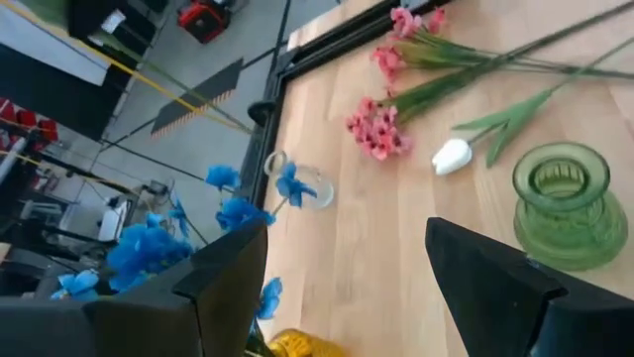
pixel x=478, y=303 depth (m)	0.08
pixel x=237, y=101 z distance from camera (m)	2.86
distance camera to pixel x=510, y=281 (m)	0.07
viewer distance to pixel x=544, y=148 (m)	0.22
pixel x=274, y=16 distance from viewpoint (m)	3.22
